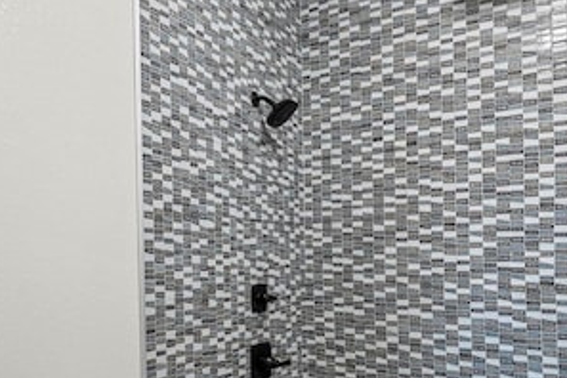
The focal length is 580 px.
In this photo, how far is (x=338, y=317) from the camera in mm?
2405

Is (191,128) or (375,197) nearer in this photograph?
(191,128)

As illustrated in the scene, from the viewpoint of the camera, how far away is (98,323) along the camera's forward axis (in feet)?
4.83

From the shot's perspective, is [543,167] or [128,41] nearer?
[128,41]

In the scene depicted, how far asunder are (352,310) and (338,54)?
41.7 inches

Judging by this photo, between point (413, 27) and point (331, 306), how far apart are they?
1136mm

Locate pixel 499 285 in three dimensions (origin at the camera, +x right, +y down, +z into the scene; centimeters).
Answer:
(75, 35, 215)

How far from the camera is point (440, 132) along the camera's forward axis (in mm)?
2293

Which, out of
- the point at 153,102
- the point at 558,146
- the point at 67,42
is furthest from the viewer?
the point at 558,146

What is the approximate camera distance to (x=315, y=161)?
2529 mm

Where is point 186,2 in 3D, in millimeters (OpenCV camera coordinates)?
(-328, -602, 1941)

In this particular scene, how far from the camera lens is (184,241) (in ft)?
5.96

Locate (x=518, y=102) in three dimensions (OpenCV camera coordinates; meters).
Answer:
(0.79, -0.29, 2.19)

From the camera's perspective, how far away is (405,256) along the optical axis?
2.31m

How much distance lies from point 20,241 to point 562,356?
1770mm

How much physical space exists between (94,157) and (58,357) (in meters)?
0.53

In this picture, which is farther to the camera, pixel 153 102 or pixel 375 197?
pixel 375 197

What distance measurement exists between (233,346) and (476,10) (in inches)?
58.8

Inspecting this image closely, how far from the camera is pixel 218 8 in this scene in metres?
2.11

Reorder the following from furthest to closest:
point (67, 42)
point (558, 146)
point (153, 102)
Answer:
point (558, 146), point (153, 102), point (67, 42)

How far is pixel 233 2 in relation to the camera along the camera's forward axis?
2208mm

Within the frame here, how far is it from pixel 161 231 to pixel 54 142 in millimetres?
460

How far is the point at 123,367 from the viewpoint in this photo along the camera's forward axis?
1547mm
